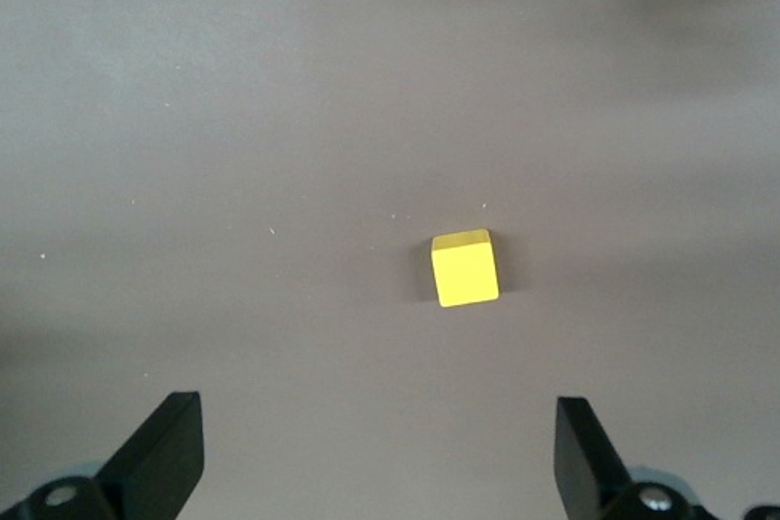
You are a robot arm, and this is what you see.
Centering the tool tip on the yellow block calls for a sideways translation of 4.6 cm to the right.
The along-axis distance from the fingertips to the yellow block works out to 32.1 cm.
